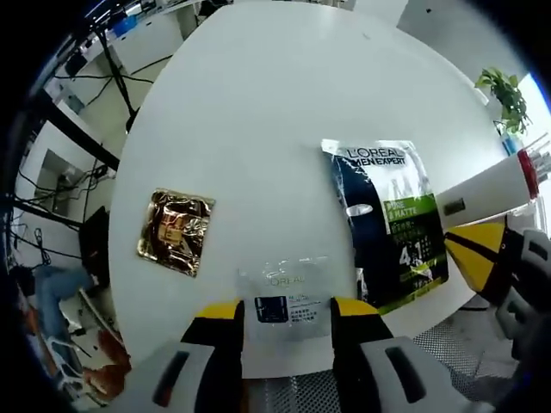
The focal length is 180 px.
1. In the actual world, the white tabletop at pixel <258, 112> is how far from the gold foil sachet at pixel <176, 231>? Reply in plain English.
The Euclidean distance from the white tabletop at pixel <258, 112> to the gold foil sachet at pixel <176, 231> measures 13.3cm.
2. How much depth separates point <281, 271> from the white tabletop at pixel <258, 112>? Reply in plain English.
Along the optical axis, the white tabletop at pixel <258, 112> is offset behind point <281, 271> by 3.0cm.
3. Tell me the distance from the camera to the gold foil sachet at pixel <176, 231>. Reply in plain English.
The picture puts the gold foil sachet at pixel <176, 231> at a depth of 12.6cm.
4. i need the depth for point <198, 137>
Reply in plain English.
The camera depth at point <198, 137> is 14.7cm.
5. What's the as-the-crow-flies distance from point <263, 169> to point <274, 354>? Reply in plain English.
Straight-line distance, point <263, 169> to point <274, 354>: 14.9cm.
